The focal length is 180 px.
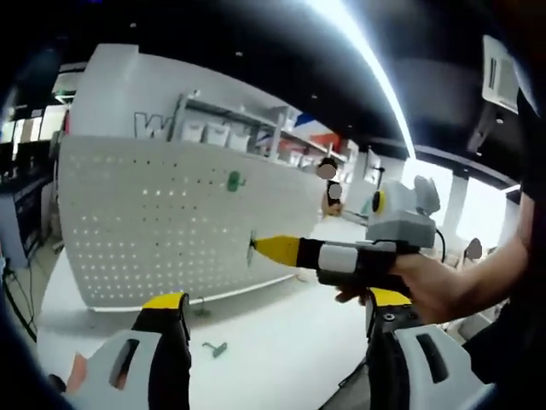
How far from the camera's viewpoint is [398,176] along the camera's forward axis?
14.997ft

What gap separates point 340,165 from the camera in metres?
4.564

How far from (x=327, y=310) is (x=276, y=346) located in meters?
0.218

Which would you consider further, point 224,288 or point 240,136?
point 240,136

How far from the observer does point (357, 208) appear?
16.272 ft

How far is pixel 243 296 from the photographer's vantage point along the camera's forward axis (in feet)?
1.550

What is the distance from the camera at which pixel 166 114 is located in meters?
2.011

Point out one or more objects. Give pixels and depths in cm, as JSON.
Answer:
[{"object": "white pegboard", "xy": [171, 222], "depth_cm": 30.6}]

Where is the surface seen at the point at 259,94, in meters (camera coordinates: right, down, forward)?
(-0.284, -2.063, 2.805)

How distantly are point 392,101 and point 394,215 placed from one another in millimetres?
3004

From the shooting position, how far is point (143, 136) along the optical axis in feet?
6.248

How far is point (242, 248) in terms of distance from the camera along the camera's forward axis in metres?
0.446

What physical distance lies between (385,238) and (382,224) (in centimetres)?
1.4

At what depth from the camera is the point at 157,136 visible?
6.694ft

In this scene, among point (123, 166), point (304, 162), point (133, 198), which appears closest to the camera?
point (123, 166)

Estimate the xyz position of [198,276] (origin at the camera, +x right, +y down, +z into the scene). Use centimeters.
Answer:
(-18.2, 15.9, 38.1)

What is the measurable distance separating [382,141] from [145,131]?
5.327 meters

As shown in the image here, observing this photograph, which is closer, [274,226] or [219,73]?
[274,226]
